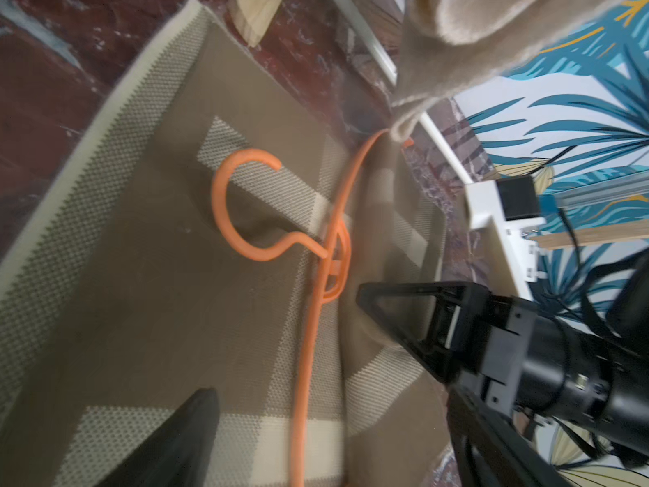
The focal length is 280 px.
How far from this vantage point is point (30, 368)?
0.11 m

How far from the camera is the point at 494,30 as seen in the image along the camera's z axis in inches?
5.01

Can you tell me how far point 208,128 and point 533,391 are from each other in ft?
0.80

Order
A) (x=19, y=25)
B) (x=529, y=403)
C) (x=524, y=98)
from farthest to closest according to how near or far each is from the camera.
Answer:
(x=524, y=98), (x=529, y=403), (x=19, y=25)

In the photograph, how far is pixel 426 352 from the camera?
187 millimetres

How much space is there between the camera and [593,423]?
155mm

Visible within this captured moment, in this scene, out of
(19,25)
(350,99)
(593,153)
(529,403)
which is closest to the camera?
(19,25)

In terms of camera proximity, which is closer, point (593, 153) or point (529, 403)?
point (529, 403)

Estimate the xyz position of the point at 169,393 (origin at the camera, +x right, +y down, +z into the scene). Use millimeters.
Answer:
(-74, 68, 135)

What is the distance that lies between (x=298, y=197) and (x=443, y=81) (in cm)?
11.5

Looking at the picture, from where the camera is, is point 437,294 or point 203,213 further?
point 437,294

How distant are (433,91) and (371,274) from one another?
127mm

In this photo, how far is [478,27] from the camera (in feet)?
0.41

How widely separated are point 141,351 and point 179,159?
9.3 cm

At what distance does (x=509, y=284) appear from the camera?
18.2 centimetres

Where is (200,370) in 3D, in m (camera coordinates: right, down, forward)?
(-0.064, 0.061, 0.144)

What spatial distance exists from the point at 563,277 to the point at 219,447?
0.82 meters

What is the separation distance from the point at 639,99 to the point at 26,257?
802mm

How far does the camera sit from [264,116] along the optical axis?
0.639 ft

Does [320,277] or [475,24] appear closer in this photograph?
[475,24]

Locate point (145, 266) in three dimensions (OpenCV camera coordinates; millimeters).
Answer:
(-89, 11, 139)

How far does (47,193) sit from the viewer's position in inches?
4.73

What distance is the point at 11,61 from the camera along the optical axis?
0.391ft
